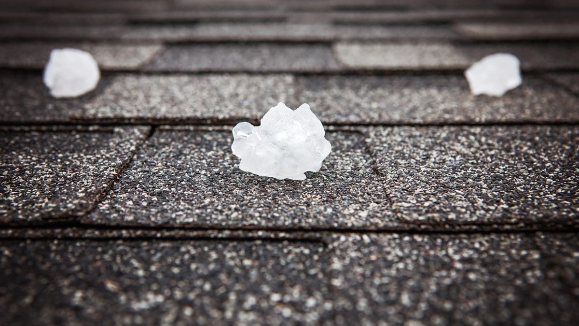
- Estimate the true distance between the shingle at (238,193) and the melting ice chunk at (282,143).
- 3.6 centimeters.
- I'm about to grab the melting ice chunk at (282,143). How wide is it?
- 5.2 centimeters.
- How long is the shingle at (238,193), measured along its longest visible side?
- 14.0 centimeters.
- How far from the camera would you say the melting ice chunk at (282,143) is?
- 27.5 centimeters.
